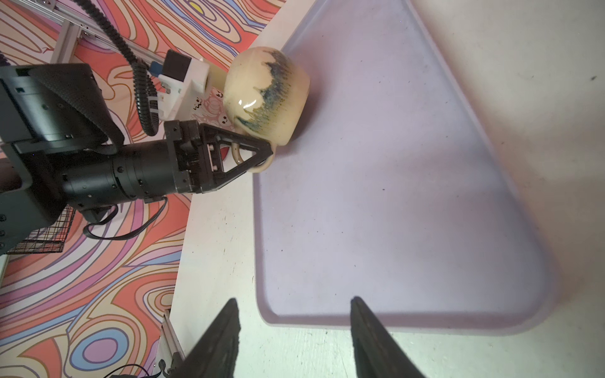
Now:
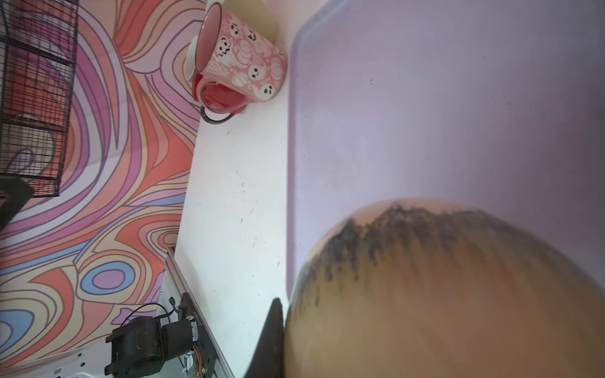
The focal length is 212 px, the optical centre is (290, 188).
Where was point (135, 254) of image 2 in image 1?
[130, 319]
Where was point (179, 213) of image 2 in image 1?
[176, 270]
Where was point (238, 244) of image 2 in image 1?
[221, 276]
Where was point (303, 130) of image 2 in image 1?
hidden
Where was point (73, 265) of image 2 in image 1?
[66, 334]
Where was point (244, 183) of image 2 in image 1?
[226, 216]
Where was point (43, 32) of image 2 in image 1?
hidden
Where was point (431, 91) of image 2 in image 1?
[336, 94]
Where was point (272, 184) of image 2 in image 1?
[245, 208]
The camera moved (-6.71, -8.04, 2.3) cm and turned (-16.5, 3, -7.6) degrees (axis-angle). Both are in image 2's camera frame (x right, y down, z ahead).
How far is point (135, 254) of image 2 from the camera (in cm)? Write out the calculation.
In image 1: (130, 319)
Lens distortion: small, but non-square pixels can throw off triangulation
Estimated depth: about 64.6 cm
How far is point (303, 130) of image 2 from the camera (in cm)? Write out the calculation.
In image 1: hidden, so can't triangulate
Estimated depth: about 30.0 cm
